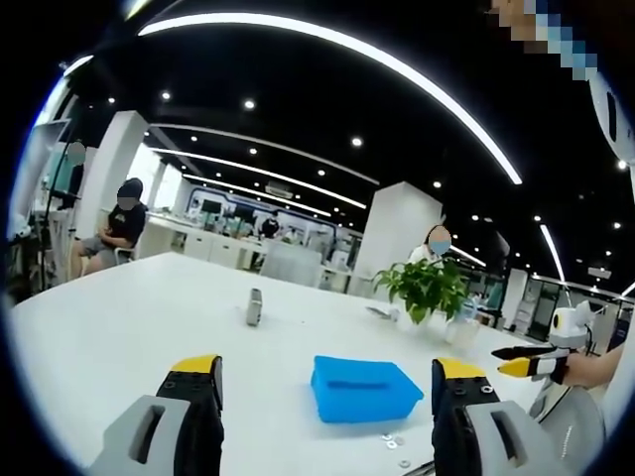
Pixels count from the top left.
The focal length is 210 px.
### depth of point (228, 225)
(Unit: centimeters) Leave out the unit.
487.8

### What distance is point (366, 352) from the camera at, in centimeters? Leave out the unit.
51.9

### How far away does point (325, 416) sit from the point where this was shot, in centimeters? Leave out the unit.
22.6

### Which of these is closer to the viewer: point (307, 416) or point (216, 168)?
point (307, 416)

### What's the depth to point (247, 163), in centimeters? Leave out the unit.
432.0

